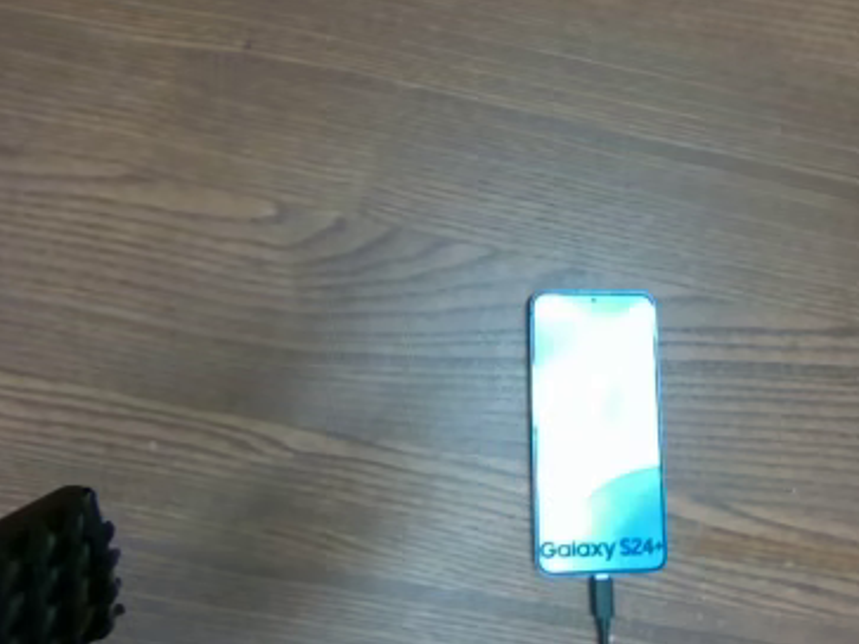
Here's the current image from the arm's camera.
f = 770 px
> Left or right: which way must the jaws travel to line up with the phone @ <597, 413>?
Right, I think.
> How far in front of the tool tip does the phone @ <597, 413> sit along the gripper's pointing direction, ignoring sideways offset, in millimetres?
About 288 millimeters.
